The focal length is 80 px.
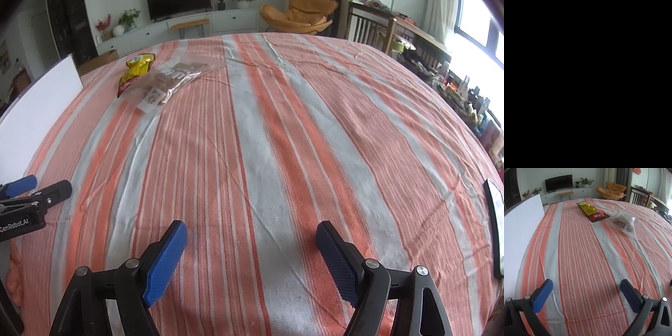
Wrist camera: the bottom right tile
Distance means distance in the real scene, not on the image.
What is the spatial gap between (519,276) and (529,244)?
8.6 cm

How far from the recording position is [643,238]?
7.26 inches

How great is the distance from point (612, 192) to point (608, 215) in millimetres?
2005

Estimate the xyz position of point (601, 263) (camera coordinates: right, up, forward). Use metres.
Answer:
(0.023, -0.019, 0.133)

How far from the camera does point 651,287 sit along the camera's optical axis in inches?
3.92

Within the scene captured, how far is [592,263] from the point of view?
0.436 ft

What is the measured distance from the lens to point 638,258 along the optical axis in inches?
5.56

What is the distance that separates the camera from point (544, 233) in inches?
7.31

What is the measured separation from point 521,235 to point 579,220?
164mm

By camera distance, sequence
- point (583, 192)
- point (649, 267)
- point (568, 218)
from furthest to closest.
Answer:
point (583, 192), point (568, 218), point (649, 267)

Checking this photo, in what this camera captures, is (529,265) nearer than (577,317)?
No

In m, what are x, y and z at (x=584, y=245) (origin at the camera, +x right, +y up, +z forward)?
(-0.007, 0.012, 0.158)

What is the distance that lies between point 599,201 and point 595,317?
1.497 feet

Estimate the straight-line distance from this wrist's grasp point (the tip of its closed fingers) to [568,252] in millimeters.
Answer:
57

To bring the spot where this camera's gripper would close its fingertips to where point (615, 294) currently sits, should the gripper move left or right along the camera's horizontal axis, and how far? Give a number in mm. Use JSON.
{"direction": "right", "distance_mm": 44}

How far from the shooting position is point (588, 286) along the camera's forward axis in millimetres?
107

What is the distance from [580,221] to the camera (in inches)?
8.59

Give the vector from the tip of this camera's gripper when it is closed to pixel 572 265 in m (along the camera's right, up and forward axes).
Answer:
(-0.022, 0.020, 0.002)

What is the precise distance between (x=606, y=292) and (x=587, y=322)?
0.051 meters

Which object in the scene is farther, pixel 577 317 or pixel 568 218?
pixel 568 218

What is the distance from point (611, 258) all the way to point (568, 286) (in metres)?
0.088

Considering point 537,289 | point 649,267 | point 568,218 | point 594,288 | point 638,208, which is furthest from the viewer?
point 638,208

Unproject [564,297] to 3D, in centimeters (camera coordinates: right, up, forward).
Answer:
(-3.3, -6.4, 9.5)

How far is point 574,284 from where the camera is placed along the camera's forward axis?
0.358ft

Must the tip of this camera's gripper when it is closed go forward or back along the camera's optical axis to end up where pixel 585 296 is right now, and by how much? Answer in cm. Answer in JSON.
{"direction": "back", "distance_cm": 3.0}

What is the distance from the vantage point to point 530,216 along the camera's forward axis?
0.162 metres

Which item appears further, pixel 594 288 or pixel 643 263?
pixel 643 263
